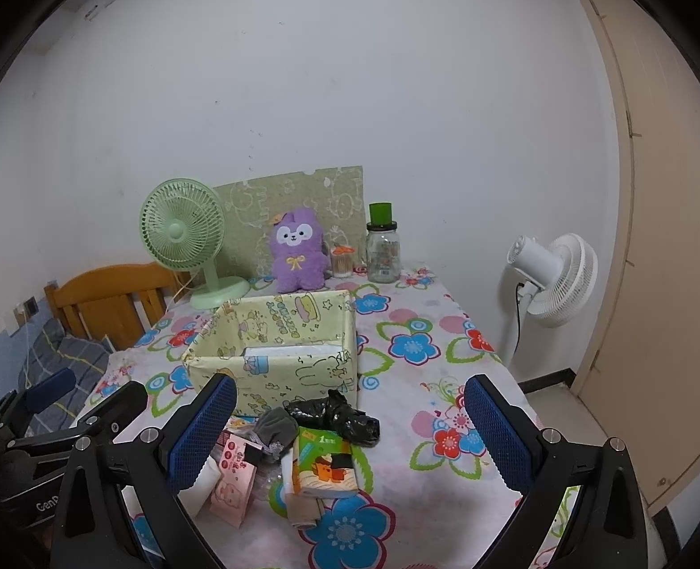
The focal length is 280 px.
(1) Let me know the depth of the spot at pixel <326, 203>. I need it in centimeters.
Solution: About 72.4 centimeters from the camera.
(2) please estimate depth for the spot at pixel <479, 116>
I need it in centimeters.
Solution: The spot at pixel <479, 116> sits about 63.1 centimeters away.
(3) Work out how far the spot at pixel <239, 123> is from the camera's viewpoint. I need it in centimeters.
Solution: Close to 61.8 centimeters.
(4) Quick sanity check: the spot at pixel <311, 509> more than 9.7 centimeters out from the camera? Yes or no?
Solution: Yes.
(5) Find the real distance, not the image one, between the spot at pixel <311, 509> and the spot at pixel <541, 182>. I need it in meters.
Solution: ~1.005 meters
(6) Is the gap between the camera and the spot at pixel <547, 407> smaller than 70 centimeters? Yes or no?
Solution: No.
